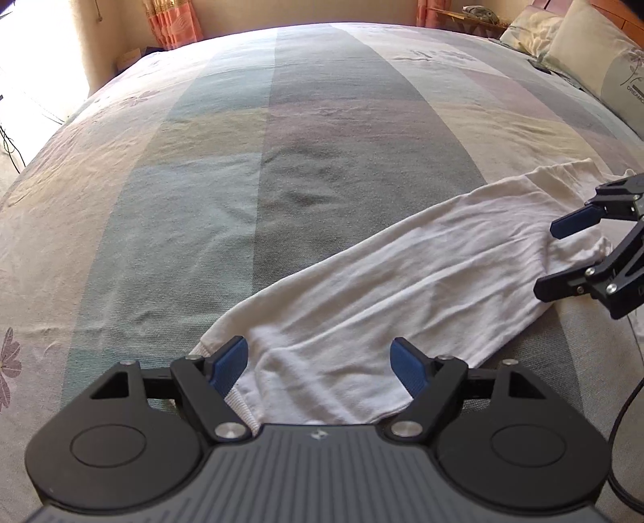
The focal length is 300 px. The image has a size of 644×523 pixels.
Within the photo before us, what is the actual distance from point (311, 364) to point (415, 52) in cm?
78.0

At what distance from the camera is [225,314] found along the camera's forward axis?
0.20m

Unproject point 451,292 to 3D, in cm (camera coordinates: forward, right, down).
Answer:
(20.2, 9.6, 1.5)

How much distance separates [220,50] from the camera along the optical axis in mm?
713

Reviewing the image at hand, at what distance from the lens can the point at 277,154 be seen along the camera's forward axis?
0.31 meters

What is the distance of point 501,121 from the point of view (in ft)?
1.21

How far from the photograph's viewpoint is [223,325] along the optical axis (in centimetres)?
19.4

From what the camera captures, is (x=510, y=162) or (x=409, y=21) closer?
(x=510, y=162)

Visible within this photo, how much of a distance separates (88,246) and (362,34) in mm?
974

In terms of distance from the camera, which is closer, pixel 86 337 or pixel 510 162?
pixel 86 337

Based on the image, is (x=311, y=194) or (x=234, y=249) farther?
(x=311, y=194)

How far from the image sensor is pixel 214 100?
42.5 cm

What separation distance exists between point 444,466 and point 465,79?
2.208 ft

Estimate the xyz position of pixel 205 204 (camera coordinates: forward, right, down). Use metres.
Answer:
(0.271, -0.109, -0.064)

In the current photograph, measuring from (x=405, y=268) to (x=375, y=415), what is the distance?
10.9 centimetres

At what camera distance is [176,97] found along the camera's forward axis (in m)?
0.47

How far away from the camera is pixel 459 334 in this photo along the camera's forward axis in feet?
0.60

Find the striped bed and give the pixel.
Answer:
[282,161]
